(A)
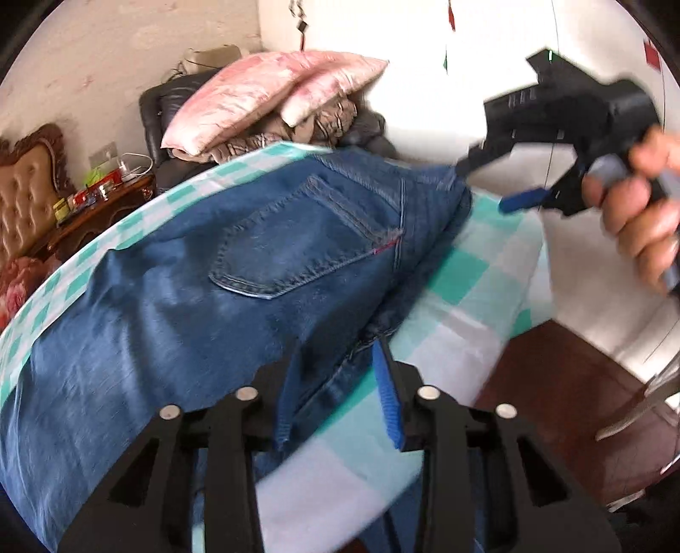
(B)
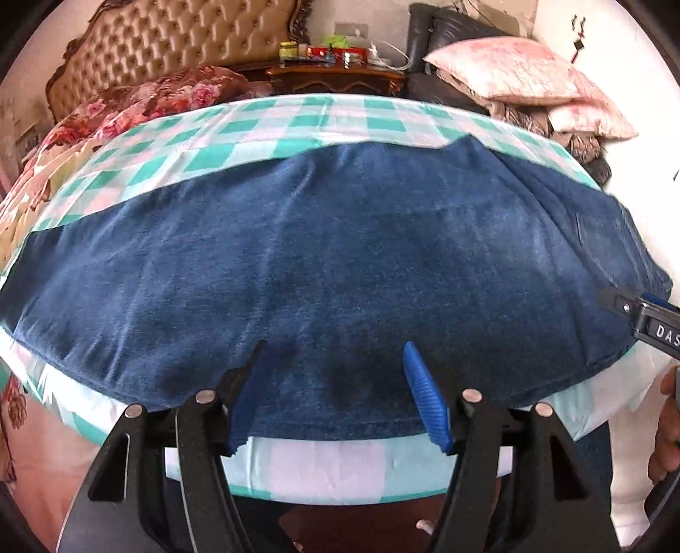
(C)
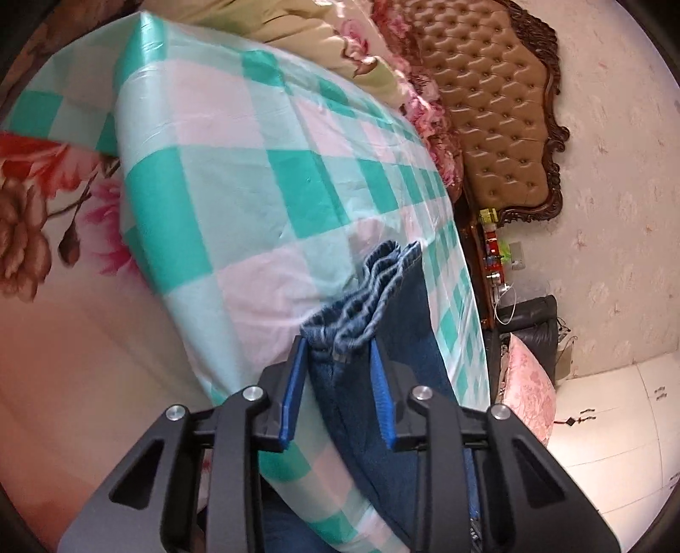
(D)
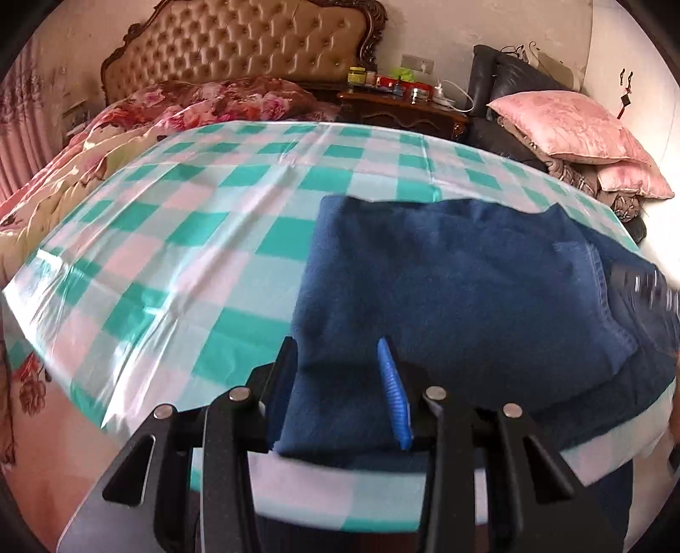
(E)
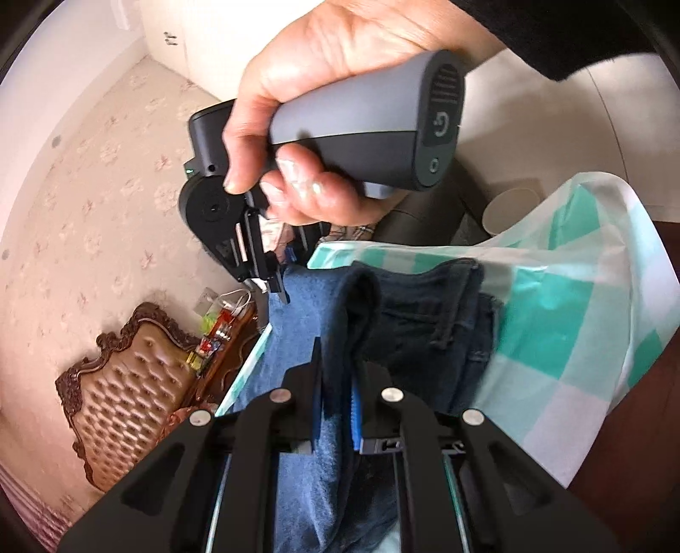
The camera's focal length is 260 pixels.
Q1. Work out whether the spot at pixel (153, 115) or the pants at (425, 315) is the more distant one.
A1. the spot at pixel (153, 115)

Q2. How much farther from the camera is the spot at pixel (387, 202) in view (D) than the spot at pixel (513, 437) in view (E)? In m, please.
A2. 0.158 m

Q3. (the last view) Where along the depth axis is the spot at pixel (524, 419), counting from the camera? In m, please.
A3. roughly 0.091 m

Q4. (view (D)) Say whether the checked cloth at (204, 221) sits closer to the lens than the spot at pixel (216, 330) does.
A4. no

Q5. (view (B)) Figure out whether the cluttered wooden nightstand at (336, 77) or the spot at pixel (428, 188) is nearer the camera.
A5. the spot at pixel (428, 188)

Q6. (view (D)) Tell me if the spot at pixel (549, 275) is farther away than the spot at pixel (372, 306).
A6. yes

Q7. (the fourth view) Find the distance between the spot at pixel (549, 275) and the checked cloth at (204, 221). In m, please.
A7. roughly 0.359 m

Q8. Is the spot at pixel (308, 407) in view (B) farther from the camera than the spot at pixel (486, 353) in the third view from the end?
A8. no

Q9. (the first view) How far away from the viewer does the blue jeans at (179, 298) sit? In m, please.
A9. roughly 0.158 m

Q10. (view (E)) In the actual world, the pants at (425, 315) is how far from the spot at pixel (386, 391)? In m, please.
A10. roughly 0.079 m

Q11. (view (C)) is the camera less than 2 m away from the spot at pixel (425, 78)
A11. yes

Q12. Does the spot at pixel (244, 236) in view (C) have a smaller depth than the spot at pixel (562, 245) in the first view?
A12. yes

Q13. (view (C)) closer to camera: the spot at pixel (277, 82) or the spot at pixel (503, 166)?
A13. the spot at pixel (277, 82)

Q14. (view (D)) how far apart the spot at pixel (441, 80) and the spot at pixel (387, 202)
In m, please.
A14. roughly 1.402 m

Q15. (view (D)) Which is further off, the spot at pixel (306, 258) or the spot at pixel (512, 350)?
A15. the spot at pixel (306, 258)

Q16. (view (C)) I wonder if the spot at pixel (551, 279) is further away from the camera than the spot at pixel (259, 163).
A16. yes

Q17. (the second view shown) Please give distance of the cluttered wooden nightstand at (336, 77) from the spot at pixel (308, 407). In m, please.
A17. roughly 1.128 m

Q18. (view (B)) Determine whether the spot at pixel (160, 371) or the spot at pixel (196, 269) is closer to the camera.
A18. the spot at pixel (160, 371)

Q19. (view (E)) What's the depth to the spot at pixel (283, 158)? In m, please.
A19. roughly 0.089 m

